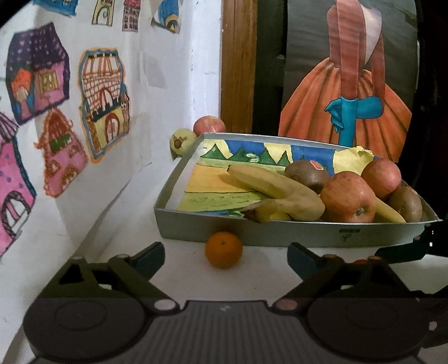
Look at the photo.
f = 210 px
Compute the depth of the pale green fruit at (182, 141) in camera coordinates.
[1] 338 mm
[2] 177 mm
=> [1]
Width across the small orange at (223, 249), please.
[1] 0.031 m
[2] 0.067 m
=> [1]
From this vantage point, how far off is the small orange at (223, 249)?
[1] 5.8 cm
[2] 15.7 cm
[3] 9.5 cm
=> [2]
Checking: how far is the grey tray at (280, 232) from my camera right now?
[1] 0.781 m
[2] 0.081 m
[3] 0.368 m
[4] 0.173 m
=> [4]
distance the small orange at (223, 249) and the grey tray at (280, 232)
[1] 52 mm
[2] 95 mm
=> [1]
